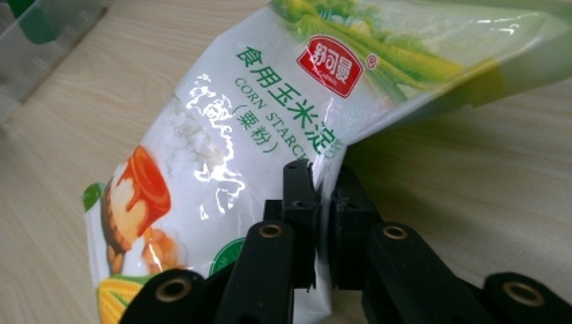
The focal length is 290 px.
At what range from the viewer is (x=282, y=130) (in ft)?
0.31

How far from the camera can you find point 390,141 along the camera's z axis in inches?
5.37

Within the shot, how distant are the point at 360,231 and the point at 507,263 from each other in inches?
2.75

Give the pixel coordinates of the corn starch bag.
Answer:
[256,127]

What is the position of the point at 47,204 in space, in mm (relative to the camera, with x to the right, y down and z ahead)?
(-183, 33, 224)

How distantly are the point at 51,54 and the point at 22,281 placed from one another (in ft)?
0.86

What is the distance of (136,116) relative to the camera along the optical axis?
0.760ft

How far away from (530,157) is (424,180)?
40 millimetres

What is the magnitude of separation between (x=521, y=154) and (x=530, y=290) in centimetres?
8.5

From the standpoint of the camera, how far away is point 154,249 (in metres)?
0.10

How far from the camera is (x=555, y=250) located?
10.0cm

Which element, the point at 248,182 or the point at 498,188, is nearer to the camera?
the point at 248,182

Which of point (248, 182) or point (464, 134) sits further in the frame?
point (464, 134)

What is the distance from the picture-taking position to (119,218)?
109mm

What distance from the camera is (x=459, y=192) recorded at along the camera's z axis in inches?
4.69

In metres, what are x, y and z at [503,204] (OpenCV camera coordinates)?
(0.083, 0.016, 0.111)

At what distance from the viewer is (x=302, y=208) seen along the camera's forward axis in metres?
0.07

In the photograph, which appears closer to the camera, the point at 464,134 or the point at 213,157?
the point at 213,157
